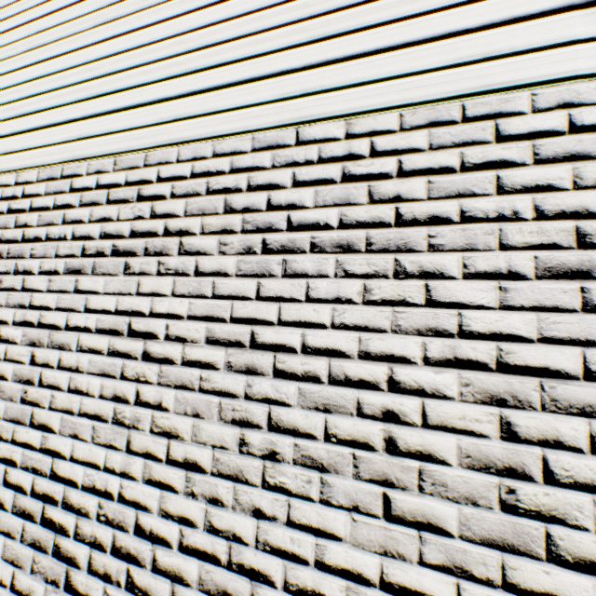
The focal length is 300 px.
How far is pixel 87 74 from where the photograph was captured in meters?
2.27

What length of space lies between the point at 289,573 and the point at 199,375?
90cm

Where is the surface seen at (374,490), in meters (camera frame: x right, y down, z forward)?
(0.30, 0.74, 1.15)

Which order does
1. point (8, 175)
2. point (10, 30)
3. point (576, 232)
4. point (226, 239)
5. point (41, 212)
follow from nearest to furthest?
point (576, 232), point (226, 239), point (41, 212), point (8, 175), point (10, 30)

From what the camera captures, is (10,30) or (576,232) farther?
(10,30)

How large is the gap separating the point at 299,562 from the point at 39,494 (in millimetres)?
1530

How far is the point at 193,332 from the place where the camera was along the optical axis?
1545 mm

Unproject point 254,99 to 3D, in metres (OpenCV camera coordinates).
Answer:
(-0.25, -1.14, 1.70)

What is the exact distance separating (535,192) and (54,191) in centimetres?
286

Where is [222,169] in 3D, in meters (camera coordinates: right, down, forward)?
(-0.43, -0.73, 1.68)

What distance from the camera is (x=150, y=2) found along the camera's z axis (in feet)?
7.15

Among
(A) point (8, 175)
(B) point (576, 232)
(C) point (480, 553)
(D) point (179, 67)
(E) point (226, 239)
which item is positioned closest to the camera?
(C) point (480, 553)

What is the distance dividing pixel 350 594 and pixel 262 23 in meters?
2.87

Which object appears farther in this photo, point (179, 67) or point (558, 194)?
point (179, 67)

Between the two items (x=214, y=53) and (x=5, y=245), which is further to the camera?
(x=5, y=245)

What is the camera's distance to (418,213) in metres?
1.29

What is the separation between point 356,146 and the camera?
1446 mm

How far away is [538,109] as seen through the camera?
4.00 feet

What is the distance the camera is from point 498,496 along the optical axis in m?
1.03

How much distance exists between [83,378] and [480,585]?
6.73 ft

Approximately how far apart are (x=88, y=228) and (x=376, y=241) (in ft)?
6.01

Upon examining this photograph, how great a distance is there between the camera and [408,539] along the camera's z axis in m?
1.09

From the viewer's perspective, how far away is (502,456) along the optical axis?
1049mm
